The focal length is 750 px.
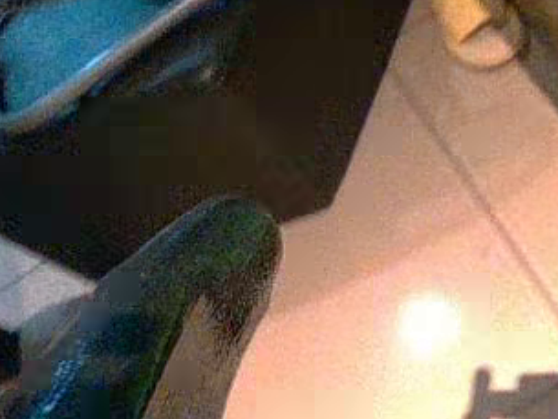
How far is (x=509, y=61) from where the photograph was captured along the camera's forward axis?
0.877m

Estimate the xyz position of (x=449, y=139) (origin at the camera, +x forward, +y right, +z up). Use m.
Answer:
(0.874, 0.206, 0.082)

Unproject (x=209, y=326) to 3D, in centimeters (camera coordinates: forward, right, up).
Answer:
(8.0, -0.7, -1.2)

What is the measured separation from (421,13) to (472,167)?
0.777 ft

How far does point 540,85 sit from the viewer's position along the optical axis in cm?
84.8

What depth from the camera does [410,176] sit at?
0.879m

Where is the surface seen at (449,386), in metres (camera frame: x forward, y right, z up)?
(0.774, 0.182, -0.189)

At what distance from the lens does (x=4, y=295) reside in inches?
42.75

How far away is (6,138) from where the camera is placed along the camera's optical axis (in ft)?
2.535

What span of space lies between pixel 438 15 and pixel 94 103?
45.8 cm

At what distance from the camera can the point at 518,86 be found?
0.859m

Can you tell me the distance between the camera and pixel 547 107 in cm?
83.3

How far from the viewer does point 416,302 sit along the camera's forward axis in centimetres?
82.3

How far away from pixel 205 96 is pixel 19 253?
513 mm

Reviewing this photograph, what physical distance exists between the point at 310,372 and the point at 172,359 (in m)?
0.801

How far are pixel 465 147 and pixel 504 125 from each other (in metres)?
0.052

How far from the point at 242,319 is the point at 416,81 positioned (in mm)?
864

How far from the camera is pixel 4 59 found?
80.9cm
